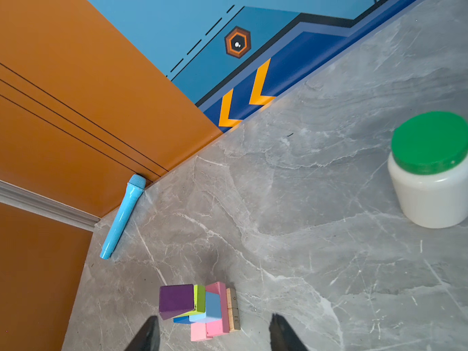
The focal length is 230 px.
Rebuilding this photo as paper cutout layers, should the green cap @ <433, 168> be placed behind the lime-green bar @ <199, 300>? No
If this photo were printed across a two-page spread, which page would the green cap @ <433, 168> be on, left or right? Right
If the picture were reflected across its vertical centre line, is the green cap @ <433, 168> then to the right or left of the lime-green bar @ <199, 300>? Left
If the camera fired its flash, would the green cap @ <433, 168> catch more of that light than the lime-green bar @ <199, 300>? Yes
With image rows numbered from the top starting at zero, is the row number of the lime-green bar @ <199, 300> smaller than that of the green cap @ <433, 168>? No
